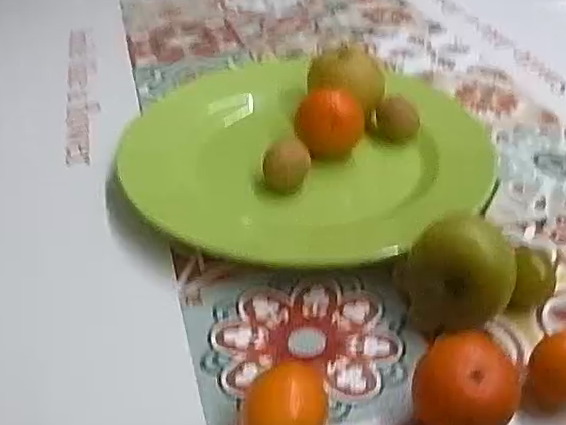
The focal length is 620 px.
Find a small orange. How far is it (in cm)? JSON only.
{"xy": [286, 403], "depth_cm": 20.8}
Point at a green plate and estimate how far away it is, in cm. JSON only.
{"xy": [190, 158], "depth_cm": 36.3}
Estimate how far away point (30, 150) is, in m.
0.413
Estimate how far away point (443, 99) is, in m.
0.363
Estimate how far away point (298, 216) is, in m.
0.317
